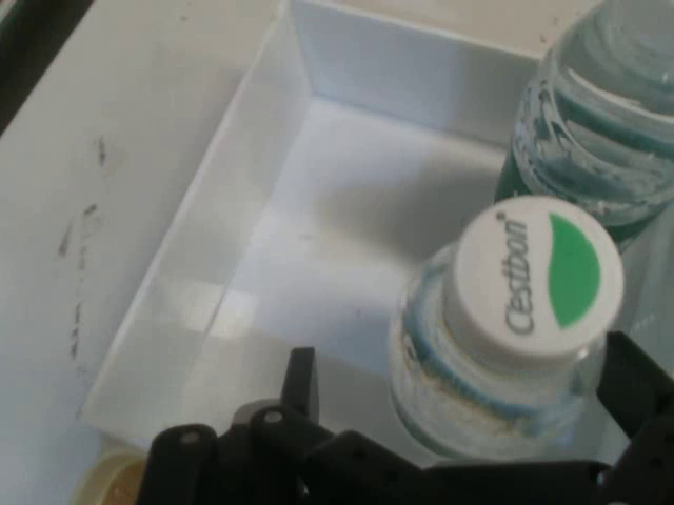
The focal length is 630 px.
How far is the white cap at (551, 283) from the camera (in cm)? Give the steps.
Physical size ≈ 3.2 cm
Endpoints: (447, 283), (622, 283)
Apparent size = 622 - 447 = 175 px
Depth = focal length × physical size / apparent size = 630 × 3.2 / 175 = 11.5 cm
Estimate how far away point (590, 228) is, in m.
0.122
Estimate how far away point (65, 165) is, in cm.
35.8
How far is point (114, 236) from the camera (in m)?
0.342
